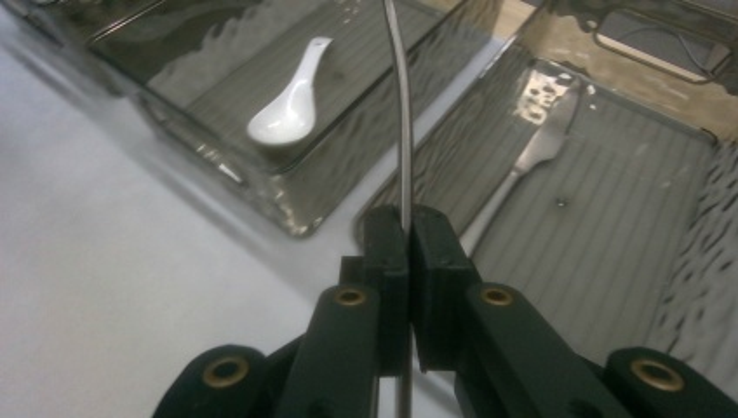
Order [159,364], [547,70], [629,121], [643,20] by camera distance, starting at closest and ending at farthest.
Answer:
[159,364]
[643,20]
[629,121]
[547,70]

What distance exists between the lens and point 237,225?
243 millimetres

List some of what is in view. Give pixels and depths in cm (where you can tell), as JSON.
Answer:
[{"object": "thin metal utensil", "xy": [404, 134]}, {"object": "metal fork", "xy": [531, 152], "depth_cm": 27.4}, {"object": "white spoon", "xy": [291, 98], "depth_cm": 27.5}]

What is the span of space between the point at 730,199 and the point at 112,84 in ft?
1.389

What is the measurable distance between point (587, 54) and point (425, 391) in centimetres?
28.3

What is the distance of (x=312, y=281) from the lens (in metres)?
0.226

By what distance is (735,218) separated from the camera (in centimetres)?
20.6

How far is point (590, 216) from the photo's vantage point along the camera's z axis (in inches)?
9.85

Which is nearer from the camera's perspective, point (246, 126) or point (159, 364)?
point (159, 364)

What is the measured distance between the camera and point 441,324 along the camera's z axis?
7.3 centimetres

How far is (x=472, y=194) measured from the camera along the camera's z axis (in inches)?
10.11

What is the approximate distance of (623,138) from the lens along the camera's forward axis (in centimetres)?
28.3

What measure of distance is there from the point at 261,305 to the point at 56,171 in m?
0.182

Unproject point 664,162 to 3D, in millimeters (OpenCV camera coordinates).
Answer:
(215, -34, 273)

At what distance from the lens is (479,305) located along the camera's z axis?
65mm

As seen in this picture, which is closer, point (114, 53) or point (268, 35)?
point (114, 53)

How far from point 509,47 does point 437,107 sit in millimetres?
77

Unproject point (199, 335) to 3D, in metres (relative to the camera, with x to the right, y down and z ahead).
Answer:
(-0.094, 0.070, 0.209)
